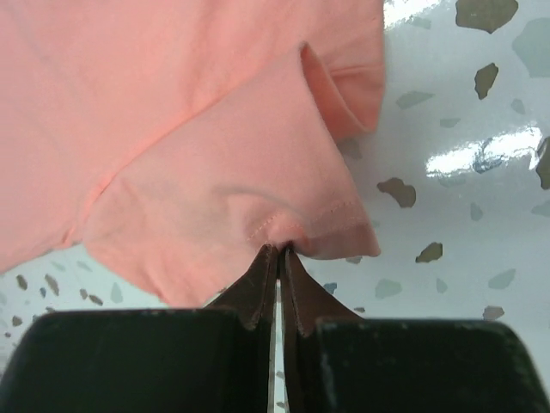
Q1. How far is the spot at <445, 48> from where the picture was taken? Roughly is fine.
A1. approximately 14 centimeters

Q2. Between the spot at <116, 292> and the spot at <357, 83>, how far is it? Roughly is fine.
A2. approximately 23 centimeters

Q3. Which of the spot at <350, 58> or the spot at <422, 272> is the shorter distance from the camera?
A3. the spot at <350, 58>

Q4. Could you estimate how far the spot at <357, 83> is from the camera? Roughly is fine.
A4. approximately 15 centimeters

